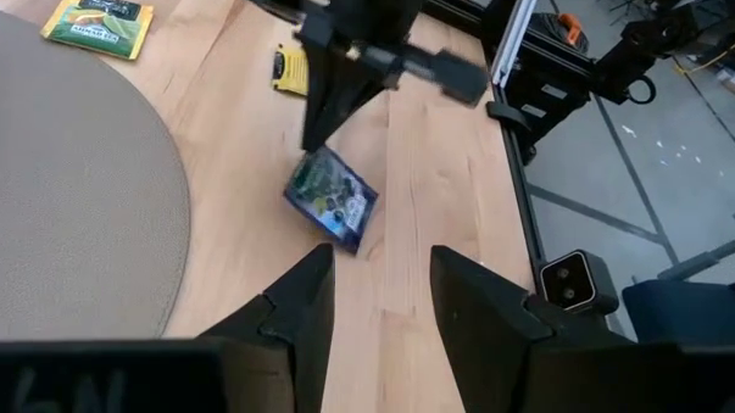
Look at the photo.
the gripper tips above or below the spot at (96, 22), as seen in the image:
below
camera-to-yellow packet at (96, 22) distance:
0.325 m
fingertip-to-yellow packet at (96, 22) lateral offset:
left 0.220 m
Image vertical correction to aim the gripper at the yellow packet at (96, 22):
up
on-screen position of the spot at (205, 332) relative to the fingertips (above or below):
below
